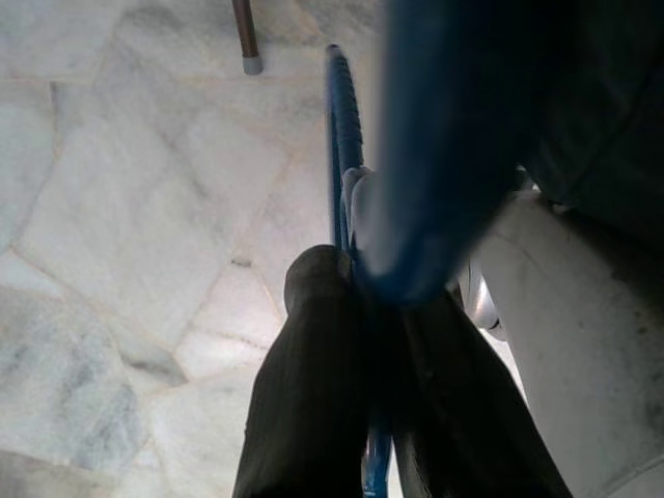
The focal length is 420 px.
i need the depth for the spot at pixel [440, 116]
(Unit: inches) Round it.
3
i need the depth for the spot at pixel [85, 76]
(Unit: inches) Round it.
24
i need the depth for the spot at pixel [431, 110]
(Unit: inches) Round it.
3
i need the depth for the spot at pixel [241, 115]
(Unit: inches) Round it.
23
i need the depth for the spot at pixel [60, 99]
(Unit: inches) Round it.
25
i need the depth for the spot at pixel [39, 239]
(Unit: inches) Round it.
26
